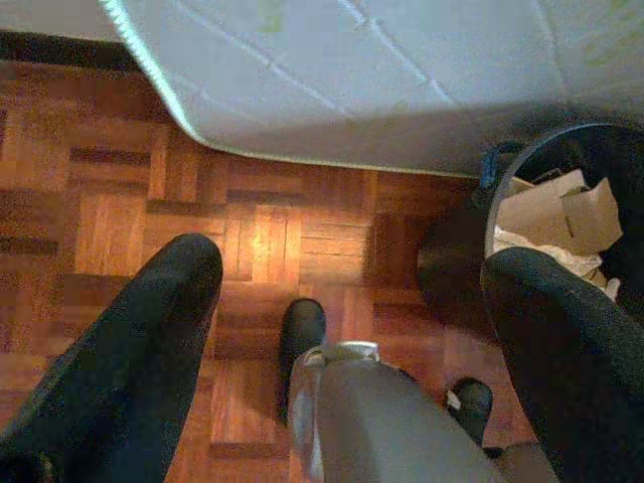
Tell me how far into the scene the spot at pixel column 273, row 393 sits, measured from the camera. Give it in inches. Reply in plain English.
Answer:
Seen from the camera, the spot at pixel column 273, row 393 lies at a depth of 23.8in.
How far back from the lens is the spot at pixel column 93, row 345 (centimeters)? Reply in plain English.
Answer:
From the viewpoint of this photo, the spot at pixel column 93, row 345 is 6.1cm away.
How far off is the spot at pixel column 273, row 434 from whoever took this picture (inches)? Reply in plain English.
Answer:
In camera coordinates, the spot at pixel column 273, row 434 has a depth of 23.4in.
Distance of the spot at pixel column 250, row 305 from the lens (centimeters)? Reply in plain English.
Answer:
From the viewpoint of this photo, the spot at pixel column 250, row 305 is 60.8cm away.
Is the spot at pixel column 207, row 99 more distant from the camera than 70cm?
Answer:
No
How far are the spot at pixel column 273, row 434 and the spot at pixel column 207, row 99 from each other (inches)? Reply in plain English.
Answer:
The spot at pixel column 273, row 434 and the spot at pixel column 207, row 99 are 18.3in apart.
